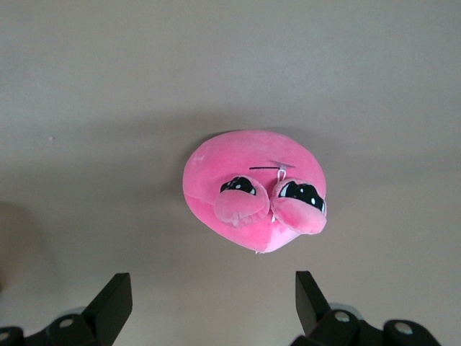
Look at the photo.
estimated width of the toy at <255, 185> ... 0.177 metres
